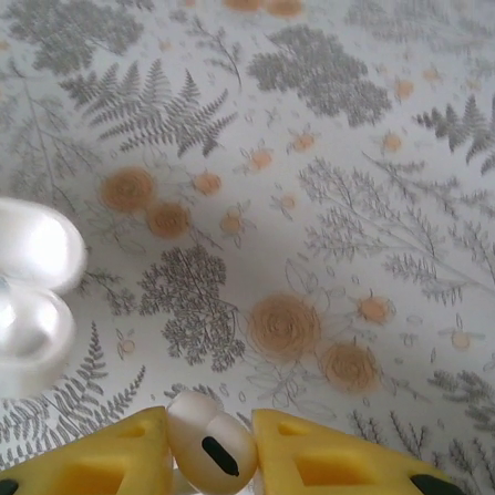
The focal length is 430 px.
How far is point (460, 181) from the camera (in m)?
0.291
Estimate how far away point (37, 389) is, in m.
0.102
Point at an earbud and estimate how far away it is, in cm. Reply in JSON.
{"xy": [215, 451], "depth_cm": 8.2}
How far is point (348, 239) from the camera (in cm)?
27.6
